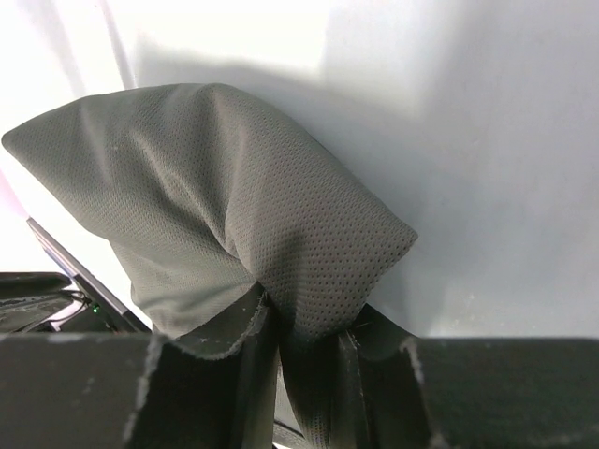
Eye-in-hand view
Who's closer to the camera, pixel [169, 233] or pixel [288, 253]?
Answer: pixel [288, 253]
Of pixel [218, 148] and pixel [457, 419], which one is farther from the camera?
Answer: pixel [218, 148]
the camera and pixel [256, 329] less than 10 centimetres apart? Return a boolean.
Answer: true
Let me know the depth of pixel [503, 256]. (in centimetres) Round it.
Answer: 10 centimetres
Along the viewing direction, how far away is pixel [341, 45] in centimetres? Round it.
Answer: 10 centimetres
